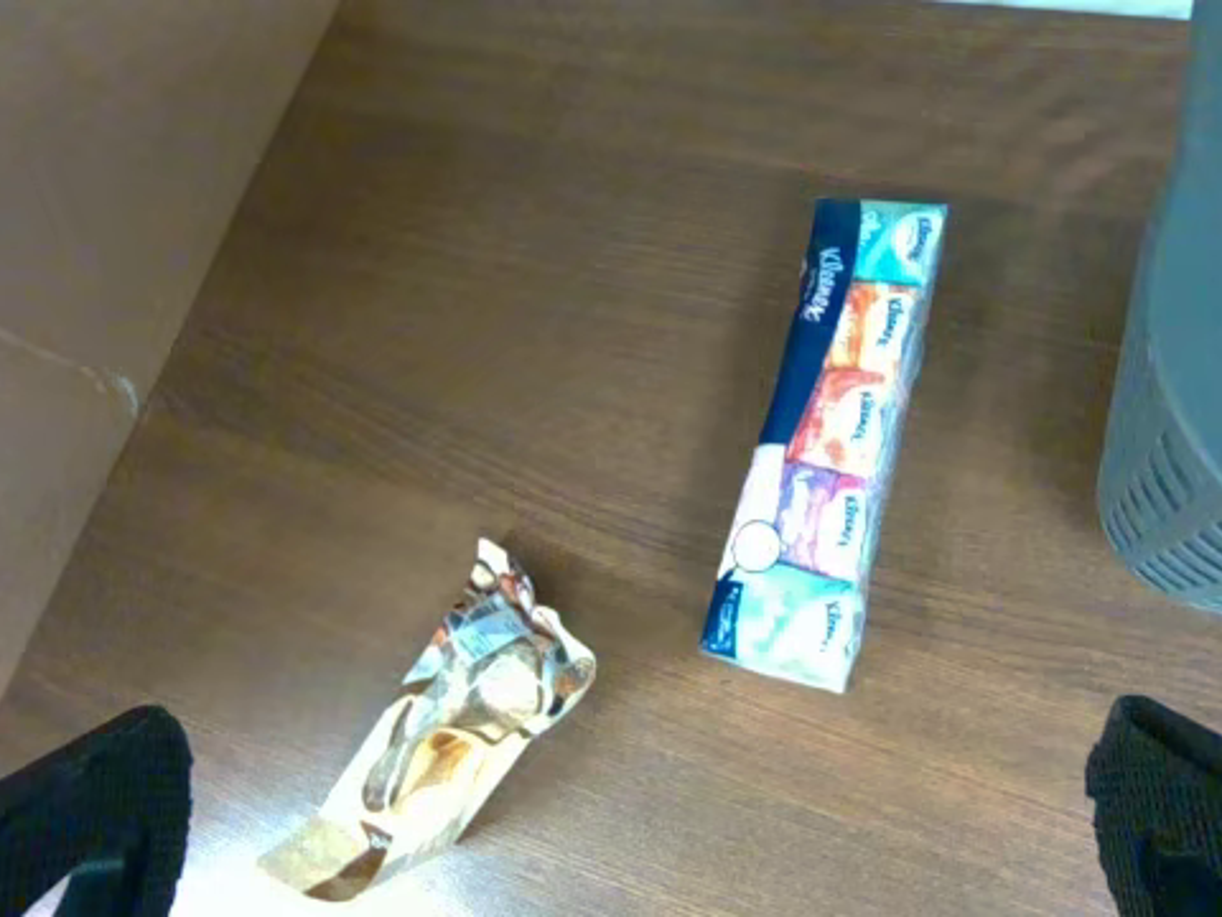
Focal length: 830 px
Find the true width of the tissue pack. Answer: 68 mm.
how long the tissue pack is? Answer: 266 mm.
